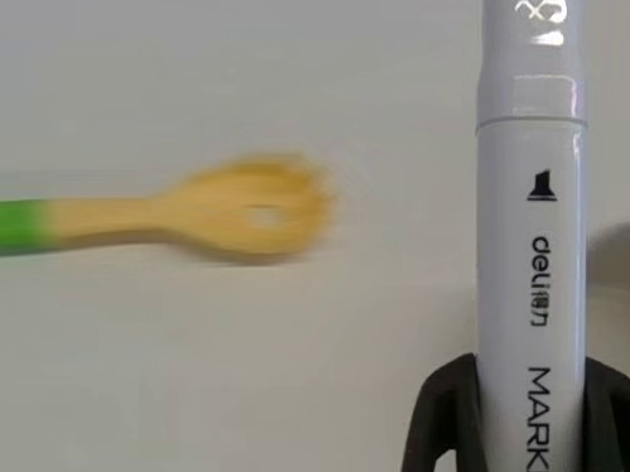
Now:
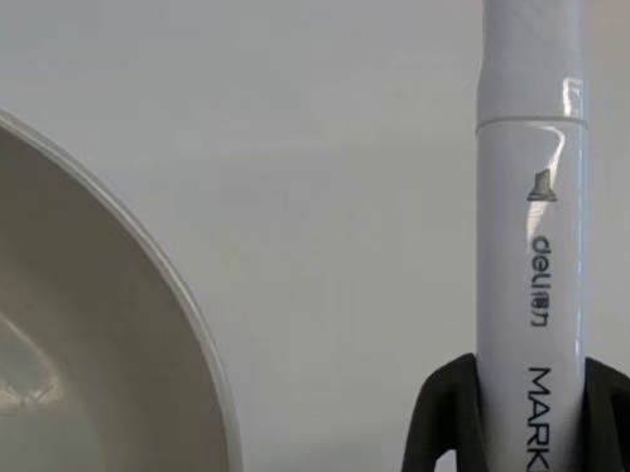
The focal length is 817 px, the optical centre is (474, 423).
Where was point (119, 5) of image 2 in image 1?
out of view
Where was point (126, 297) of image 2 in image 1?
out of view
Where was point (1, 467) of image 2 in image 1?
out of view
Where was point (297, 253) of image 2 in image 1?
out of view
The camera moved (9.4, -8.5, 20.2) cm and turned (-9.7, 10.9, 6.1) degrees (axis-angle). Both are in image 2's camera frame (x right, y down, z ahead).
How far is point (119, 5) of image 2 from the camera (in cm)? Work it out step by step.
Same point in image 1: out of view, so can't triangulate
Estimated depth ≈ 17.3 cm
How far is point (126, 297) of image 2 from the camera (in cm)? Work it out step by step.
Same point in image 1: out of view, so can't triangulate
Estimated depth ≈ 12.3 cm
